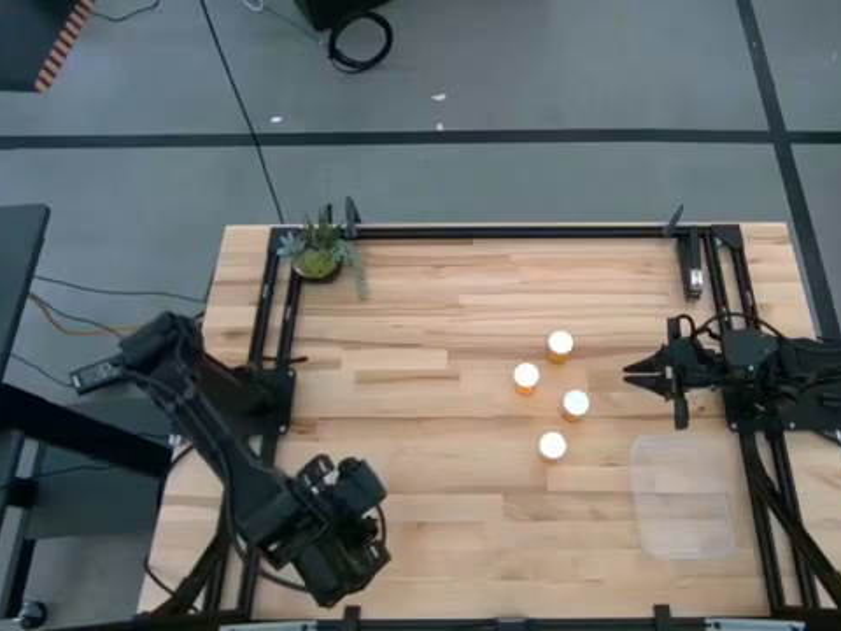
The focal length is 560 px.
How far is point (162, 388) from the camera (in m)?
0.60
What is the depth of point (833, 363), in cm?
83.7
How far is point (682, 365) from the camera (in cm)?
84.9
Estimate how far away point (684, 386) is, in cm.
90.1
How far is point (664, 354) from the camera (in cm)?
91.9
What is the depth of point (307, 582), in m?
0.62
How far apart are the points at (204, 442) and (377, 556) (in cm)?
26.6
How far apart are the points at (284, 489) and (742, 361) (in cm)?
62.2
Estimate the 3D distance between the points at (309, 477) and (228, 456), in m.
0.19
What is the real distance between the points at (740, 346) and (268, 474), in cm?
64.4
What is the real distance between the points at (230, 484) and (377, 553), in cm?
22.3
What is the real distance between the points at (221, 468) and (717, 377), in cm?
70.2
